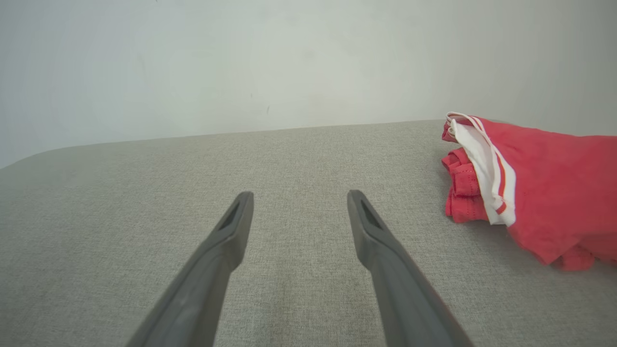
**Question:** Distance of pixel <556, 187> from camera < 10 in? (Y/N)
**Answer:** Y.

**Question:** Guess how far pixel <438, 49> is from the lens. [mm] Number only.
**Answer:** 489

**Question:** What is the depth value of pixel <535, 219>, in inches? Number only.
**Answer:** 6.2

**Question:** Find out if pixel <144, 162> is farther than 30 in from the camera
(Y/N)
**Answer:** N.

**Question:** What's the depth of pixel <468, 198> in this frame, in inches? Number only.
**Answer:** 8.0

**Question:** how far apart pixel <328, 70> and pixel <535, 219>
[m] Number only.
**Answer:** 0.480

